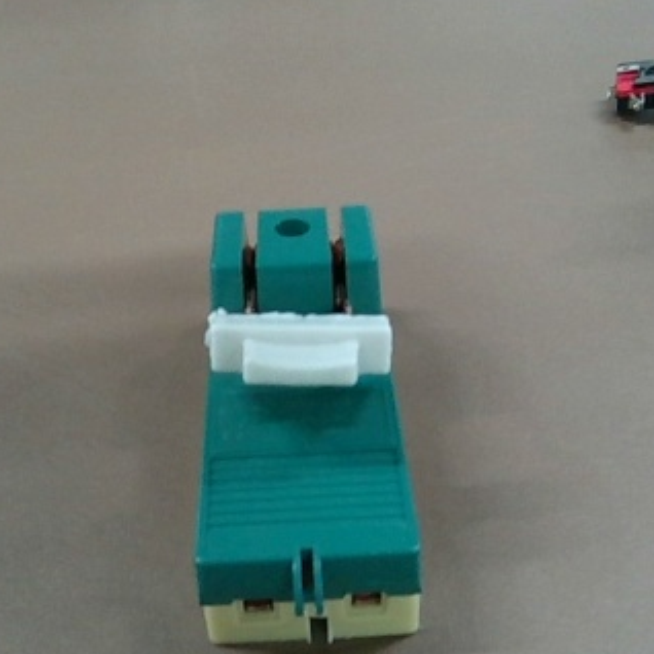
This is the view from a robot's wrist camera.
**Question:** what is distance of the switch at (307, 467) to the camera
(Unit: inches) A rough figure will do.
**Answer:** 6 in.

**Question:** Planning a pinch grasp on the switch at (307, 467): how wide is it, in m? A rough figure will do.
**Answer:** 0.04 m.

